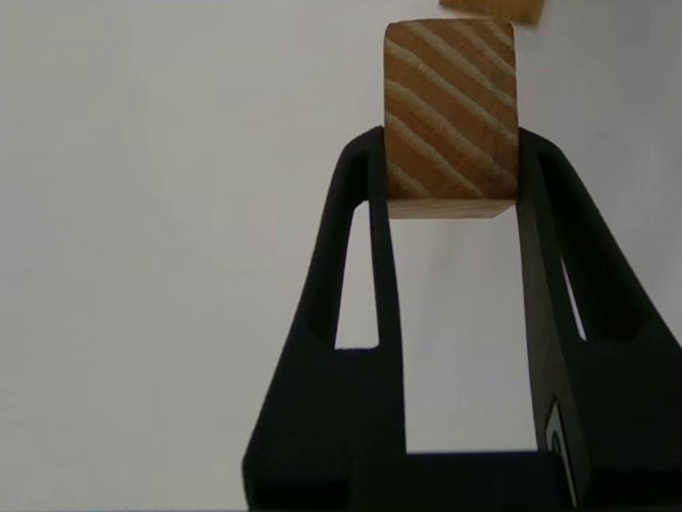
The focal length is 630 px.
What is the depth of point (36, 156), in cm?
29.4
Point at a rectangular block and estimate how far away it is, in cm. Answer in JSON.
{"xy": [449, 110], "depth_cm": 11.6}
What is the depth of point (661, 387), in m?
0.073
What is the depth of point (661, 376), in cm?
7.4
